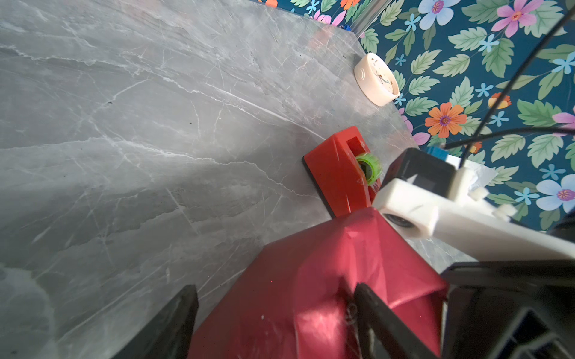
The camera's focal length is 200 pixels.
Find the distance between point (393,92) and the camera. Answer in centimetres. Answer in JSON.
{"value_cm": 52.5}
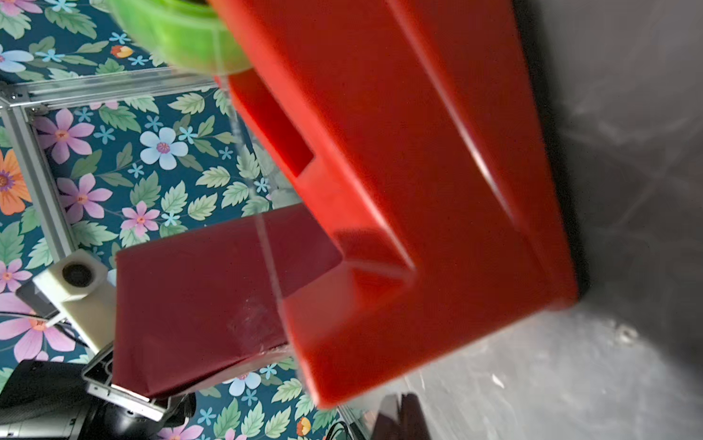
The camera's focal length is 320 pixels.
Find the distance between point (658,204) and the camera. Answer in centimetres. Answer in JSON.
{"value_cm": 5.2}
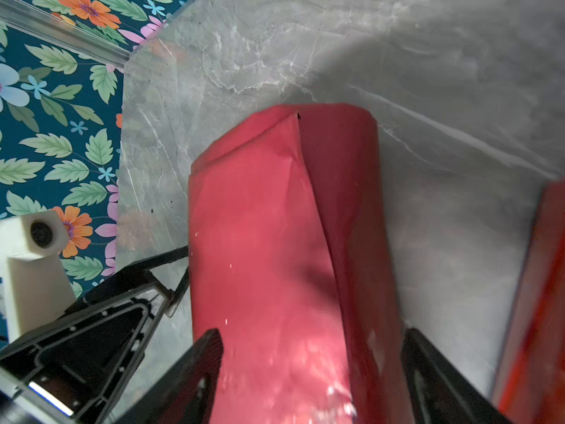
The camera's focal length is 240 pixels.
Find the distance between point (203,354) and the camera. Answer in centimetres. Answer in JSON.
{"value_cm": 8.2}
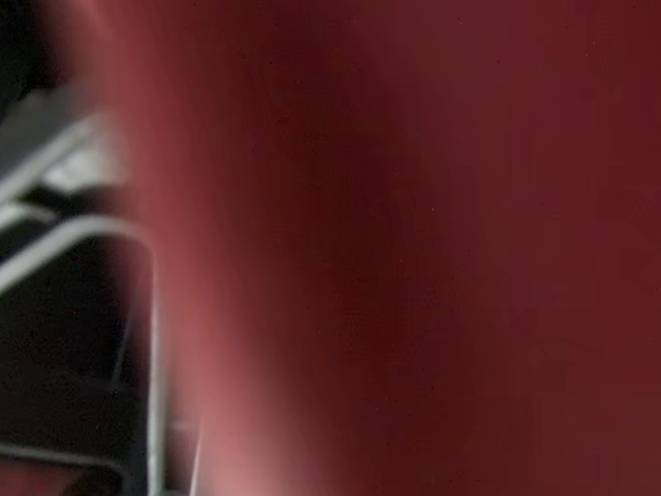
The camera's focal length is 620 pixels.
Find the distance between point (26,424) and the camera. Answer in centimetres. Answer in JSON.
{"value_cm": 10.0}
